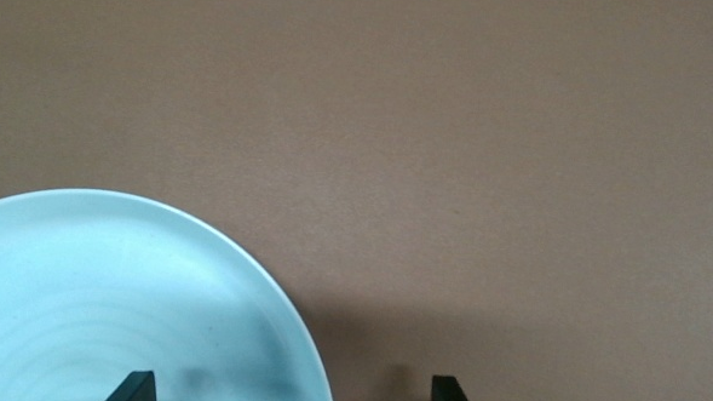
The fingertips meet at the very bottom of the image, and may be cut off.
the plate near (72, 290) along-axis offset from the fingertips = 0.02 m
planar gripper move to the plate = 0.09 m left, then 0.03 m up
